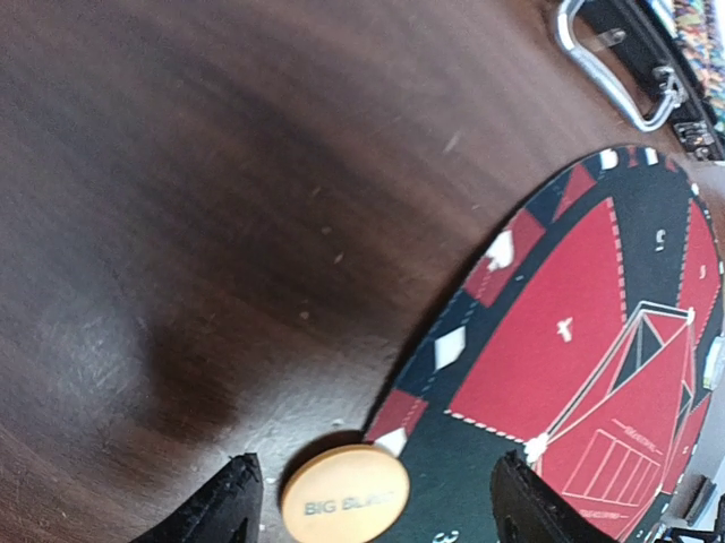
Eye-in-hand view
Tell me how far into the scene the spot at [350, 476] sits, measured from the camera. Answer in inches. 4.8 in or so.
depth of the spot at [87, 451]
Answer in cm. I'd say 8.9 cm.
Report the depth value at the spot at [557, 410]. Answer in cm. Somewhere near 17.0 cm.
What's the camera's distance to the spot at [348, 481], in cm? About 12.1 cm from the camera.
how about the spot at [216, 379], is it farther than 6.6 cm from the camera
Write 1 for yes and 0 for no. 1
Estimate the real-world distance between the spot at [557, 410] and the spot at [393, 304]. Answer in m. It comes to 0.113 m.
